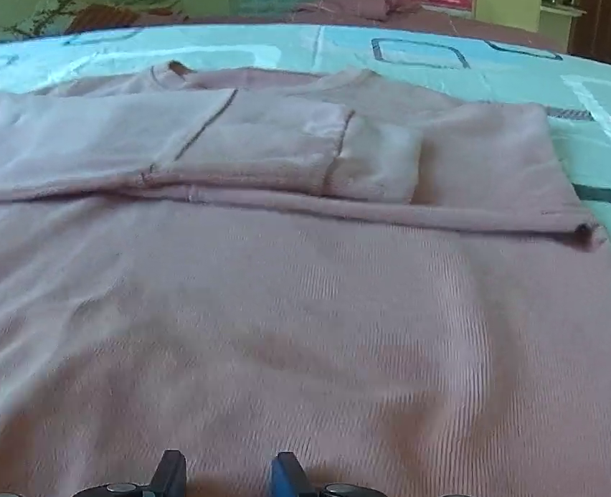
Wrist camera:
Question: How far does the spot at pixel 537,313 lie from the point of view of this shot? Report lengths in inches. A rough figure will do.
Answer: 9 inches

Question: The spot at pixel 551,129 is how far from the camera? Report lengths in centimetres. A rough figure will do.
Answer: 42 centimetres

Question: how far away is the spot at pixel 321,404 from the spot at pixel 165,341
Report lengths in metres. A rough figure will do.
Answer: 0.07 metres

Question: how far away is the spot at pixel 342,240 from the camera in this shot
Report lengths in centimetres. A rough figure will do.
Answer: 26 centimetres

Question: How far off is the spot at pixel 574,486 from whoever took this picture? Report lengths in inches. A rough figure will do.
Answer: 6 inches

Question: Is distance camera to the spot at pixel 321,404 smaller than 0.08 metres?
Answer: no

